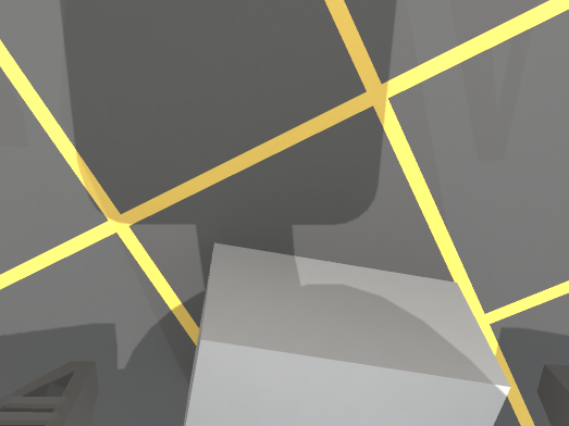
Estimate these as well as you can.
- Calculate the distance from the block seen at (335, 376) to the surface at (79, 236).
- 47 millimeters.
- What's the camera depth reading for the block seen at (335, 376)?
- 83 millimeters.
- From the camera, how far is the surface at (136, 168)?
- 98 millimeters.
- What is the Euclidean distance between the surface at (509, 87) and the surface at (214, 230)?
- 49 millimeters.
